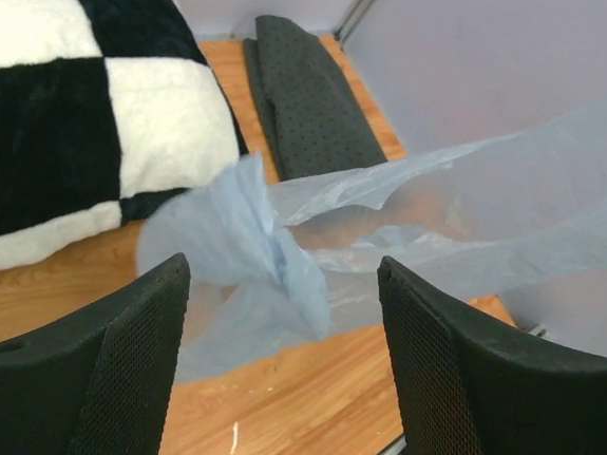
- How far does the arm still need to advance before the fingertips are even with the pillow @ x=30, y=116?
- 23.5 centimeters
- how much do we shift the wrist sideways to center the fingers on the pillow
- 23.0 centimeters left
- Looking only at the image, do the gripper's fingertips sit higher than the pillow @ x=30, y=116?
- no
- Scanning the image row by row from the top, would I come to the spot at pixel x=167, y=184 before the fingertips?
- yes
